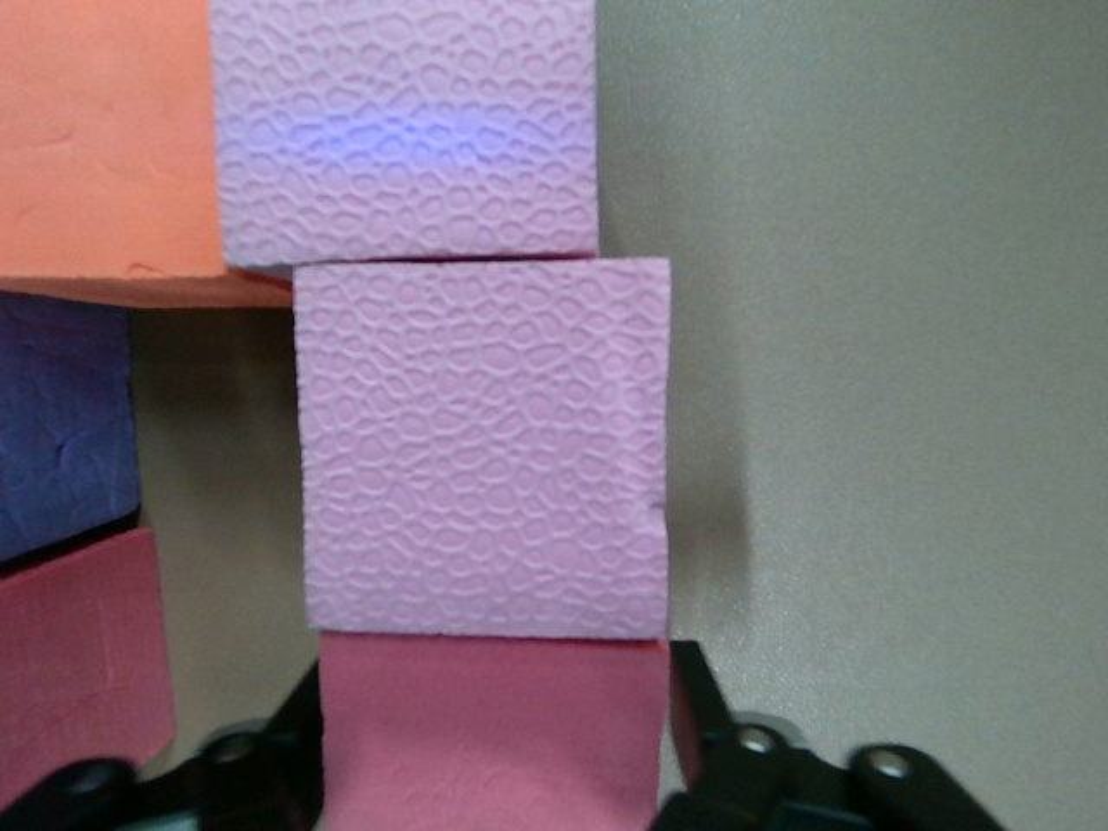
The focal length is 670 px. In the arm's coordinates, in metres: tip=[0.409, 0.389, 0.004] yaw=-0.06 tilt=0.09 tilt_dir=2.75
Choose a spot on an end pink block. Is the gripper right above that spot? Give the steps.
End pink block: at (463, 734)
Going straight down, the gripper lands at: (514, 662)
Gap right in the picture ≈ -0.002 m
Gap up in the picture ≈ 0.010 m (as if seen from straight overhead; perspective puts the point's pixel below the landing spot)
Picture right, in the arm's axes = (cos(yaw), sin(yaw)) = (cos(-0.06), sin(-0.06)) = (0.998, -0.060)
Picture up, in the arm's axes = (-sin(yaw), cos(yaw)) = (0.060, 0.998)
Move = gap right × picture right + gap up × picture up = -0.002 × (0.998, -0.060) + 0.010 × (0.060, 0.998) = (-0.001, 0.010) m
Goal = tip + move = (0.409, 0.389) + (-0.001, 0.010) = (0.408, 0.399) m
Distance to move = √((-0.001)² + 0.010²) = 0.010 m
Lined up (within 0.02 m)? 0.010 < 0.02, so yes
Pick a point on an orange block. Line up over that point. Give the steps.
Orange block: at (109, 191)
Going straight down, the gripper lands at: (514, 662)
Gap right in the picture ≈ -0.062 m
Gap up in the picture ≈ 0.104 m
Picture right, in the arm's axes = (cos(yaw), sin(yaw)) = (cos(-0.06), sin(-0.06)) = (0.998, -0.060)
Picture up, in the arm's axes = (-sin(yaw), cos(yaw)) = (0.060, 0.998)
Move = gap right × picture right + gap up × picture up = -0.062 × (0.998, -0.060) + 0.104 × (0.060, 0.998) = (-0.056, 0.108) m
Goal = tip + move = (0.409, 0.389) + (-0.056, 0.108) = (0.353, 0.497) m
Distance to move = √((-0.056)² + 0.108²) = 0.122 m
Lined up to begin with (within 0.02 m)? 0.122 ≥ 0.02, so no
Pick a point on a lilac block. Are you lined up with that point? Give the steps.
Lilac block: at (482, 399)
Going straight down, the gripper lands at: (514, 662)
Gap right in the picture ≈ 0.004 m
Gap up in the picture ≈ 0.068 m
Picture right, in the arm's axes = (cos(yaw), sin(yaw)) = (cos(-0.06), sin(-0.06)) = (0.998, -0.060)
Picture up, in the arm's axes = (-sin(yaw), cos(yaw)) = (0.060, 0.998)
Move = gap right × picture right + gap up × picture up = 0.004 × (0.998, -0.060) + 0.068 × (0.060, 0.998) = (0.008, 0.068) m
Goal = tip + move = (0.409, 0.389) + (0.008, 0.068) = (0.417, 0.457) m
Distance to move = √(0.008² + 0.068²) = 0.068 m
Lined up (within 0.02 m)? 0.068 ≥ 0.02, so no
